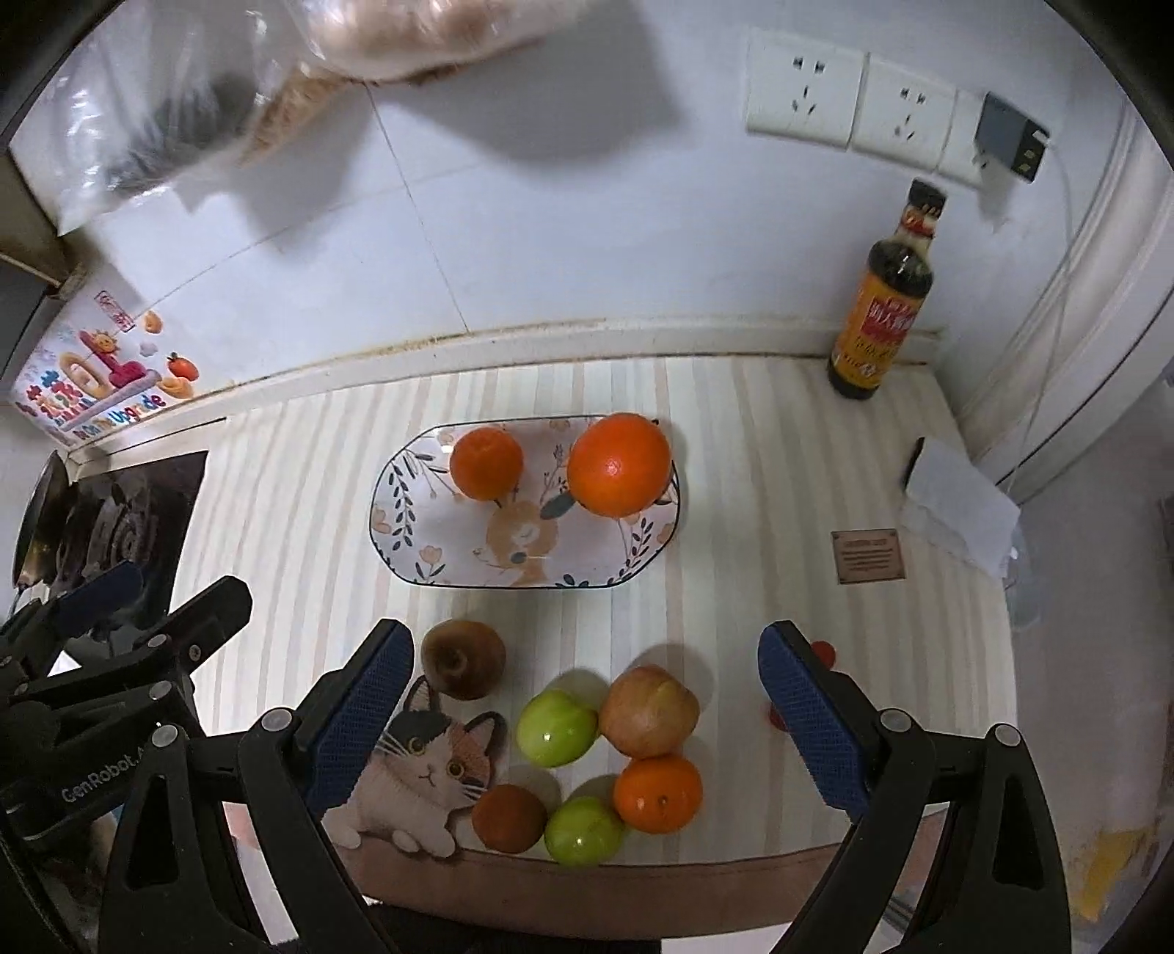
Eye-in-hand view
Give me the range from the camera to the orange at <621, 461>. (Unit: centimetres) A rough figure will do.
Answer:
Roughly 33 centimetres.
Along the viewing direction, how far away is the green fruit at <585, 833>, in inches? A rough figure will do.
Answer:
I'd say 10 inches.
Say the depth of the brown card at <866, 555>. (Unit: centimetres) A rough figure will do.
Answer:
It's 34 centimetres away.
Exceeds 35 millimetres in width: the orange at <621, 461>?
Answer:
yes
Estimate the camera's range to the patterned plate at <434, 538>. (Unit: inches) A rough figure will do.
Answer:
It's roughly 15 inches from the lens.
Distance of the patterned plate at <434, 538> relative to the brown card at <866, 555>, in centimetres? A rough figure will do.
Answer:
Approximately 39 centimetres.
